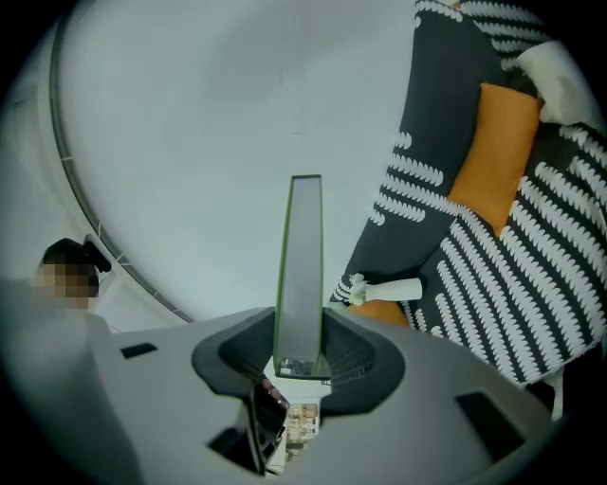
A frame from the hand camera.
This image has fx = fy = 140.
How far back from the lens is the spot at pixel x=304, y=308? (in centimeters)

10.4 centimeters.

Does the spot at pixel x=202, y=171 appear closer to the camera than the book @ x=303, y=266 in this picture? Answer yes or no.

No.

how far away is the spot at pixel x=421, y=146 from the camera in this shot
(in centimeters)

28.3 centimeters.

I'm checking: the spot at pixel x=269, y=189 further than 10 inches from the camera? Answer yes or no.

Yes.

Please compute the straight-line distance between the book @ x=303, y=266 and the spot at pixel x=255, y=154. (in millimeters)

436 millimeters.

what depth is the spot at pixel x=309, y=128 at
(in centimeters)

34.8 centimeters.

